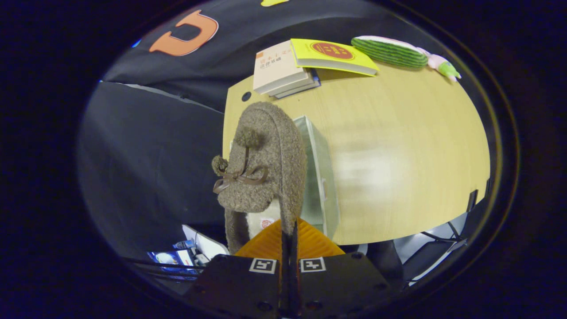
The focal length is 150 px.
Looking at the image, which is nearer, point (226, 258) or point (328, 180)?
point (226, 258)

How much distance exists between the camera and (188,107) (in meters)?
0.690

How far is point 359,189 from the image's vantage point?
0.339m

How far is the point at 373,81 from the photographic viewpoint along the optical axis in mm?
335

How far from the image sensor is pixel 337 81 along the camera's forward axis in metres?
0.392

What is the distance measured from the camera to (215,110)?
2.891ft

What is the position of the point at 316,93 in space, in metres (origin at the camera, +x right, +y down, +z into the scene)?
(0.092, -0.274, 0.424)

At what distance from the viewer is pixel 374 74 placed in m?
0.331

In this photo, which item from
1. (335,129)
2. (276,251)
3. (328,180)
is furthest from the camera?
(335,129)

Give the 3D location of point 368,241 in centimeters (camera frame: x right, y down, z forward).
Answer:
(21.9, 24.0, 30.2)

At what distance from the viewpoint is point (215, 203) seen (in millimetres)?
934

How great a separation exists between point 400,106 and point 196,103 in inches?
43.20

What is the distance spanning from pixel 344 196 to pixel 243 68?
2.603 ft

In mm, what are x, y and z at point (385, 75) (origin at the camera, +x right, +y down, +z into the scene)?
(328, -348, 313)

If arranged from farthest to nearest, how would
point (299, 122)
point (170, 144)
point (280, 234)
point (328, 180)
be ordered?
point (170, 144) > point (328, 180) > point (299, 122) > point (280, 234)

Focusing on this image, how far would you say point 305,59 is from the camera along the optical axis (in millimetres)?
279

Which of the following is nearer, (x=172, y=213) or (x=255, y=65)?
(x=255, y=65)

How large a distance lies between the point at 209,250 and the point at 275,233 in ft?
2.602

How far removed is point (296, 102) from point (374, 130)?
0.903 feet

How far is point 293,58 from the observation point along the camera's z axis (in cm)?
32.0

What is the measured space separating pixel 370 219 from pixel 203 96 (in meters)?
1.117

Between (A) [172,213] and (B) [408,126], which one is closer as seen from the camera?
(B) [408,126]

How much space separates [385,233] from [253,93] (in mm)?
761
